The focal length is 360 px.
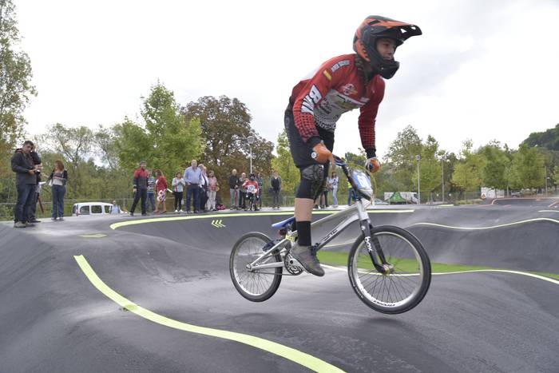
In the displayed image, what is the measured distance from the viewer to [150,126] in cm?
2733

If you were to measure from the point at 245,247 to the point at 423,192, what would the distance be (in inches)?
2175

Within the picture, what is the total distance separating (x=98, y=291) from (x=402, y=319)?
2.89 m

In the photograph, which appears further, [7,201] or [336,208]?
[7,201]

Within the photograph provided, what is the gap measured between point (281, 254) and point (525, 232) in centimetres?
852

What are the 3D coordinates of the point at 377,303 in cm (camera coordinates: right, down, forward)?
(72, 86, 267)

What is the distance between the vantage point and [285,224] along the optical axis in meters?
3.44

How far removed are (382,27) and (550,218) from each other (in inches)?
363

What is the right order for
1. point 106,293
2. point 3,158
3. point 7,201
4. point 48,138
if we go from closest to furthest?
point 106,293
point 3,158
point 7,201
point 48,138

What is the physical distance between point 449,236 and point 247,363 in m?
9.99

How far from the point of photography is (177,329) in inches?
99.3

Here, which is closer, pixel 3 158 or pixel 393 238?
pixel 393 238

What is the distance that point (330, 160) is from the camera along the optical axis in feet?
9.20

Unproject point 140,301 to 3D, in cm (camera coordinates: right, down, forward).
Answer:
(-134, 111, 349)

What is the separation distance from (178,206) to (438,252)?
414 inches

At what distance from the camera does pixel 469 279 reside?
13.4 feet

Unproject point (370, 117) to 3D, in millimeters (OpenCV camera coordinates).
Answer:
(865, -657, 3436)

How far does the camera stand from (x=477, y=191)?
6019cm

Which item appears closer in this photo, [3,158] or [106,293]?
[106,293]

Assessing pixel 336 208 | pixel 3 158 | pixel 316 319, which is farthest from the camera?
pixel 3 158

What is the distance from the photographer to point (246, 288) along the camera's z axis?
3.85 m

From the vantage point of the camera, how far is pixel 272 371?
186cm

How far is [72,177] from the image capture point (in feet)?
138
